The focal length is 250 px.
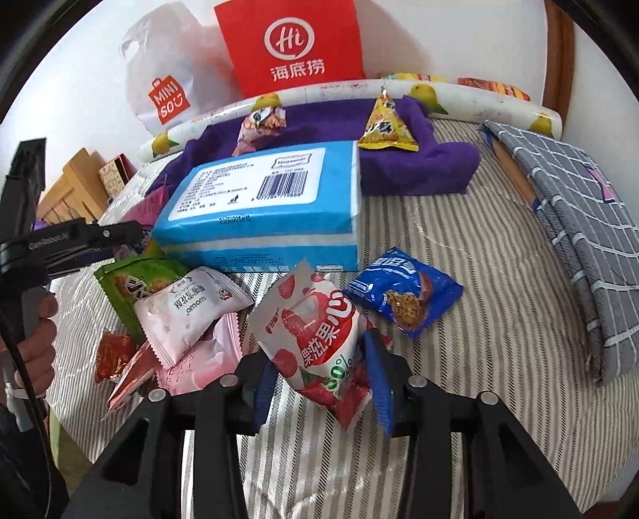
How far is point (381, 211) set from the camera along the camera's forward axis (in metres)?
0.204

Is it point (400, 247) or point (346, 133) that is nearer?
point (400, 247)

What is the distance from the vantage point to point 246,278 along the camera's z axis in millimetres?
182

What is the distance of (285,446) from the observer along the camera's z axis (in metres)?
0.111

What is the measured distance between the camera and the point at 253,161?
0.170 metres

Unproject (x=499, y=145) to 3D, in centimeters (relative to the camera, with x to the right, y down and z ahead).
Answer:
(22.2, -16.1, 22.4)

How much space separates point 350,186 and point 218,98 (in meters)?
0.417

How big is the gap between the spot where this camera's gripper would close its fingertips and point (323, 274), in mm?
55

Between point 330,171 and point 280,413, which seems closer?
point 280,413

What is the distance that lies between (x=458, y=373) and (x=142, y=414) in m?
0.151

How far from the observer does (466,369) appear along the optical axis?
119 mm

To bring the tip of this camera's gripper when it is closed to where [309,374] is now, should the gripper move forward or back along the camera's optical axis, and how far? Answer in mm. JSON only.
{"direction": "back", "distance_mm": 36}

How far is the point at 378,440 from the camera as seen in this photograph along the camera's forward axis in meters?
0.107

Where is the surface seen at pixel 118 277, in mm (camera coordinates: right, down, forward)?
(-144, 4, 127)

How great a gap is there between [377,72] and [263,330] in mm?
538

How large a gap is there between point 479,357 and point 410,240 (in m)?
0.100

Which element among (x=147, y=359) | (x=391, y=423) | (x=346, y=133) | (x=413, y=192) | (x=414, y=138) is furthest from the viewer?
(x=346, y=133)

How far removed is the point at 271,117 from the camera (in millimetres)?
251

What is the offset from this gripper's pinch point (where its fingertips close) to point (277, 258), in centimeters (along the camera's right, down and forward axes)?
(-3.3, -4.5, 3.5)

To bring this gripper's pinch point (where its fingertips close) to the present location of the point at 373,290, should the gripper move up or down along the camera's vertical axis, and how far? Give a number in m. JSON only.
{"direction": "up", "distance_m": 0.025}

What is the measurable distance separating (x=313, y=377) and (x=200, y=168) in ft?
0.642

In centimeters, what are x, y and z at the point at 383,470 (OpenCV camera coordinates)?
(3.1, 10.6, 9.6)

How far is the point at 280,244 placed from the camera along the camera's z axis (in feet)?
0.496

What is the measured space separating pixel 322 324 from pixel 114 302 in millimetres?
152

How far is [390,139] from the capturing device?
0.805 feet

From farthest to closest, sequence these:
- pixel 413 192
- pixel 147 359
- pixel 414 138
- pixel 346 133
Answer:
pixel 346 133, pixel 414 138, pixel 413 192, pixel 147 359

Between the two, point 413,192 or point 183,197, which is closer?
point 183,197
